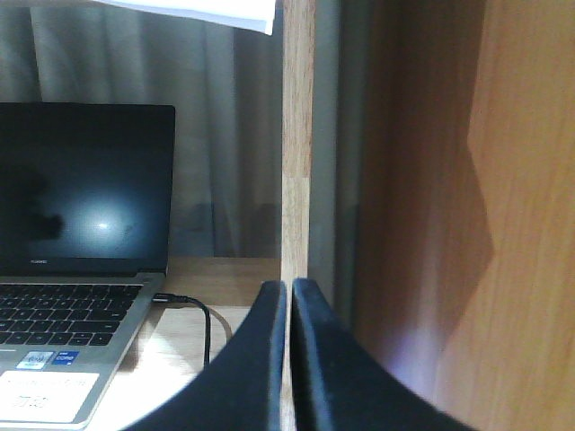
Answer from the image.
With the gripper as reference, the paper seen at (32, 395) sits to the left.
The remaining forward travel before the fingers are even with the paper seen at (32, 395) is 17.2 centimetres.
